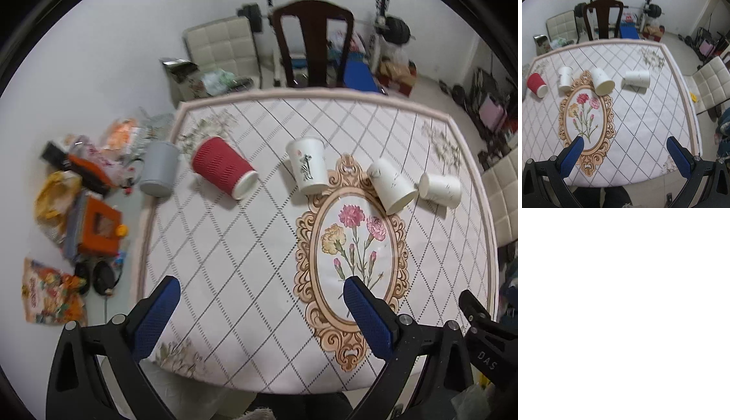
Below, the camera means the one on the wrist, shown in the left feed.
Input: How far is the table near (227,258) from me, looking through this camera? No need to be exact.
Output: about 344 millimeters
Input: Can you see whether point (378,83) or point (338,125) is farther from the camera?
Output: point (378,83)
Input: Q: distance between point (270,48) and the table near (227,258)? No need to be exact.
Output: about 2204 millimeters
Input: Point (270,48) is how far from the camera? No need to be exact.
Output: about 1510 millimeters
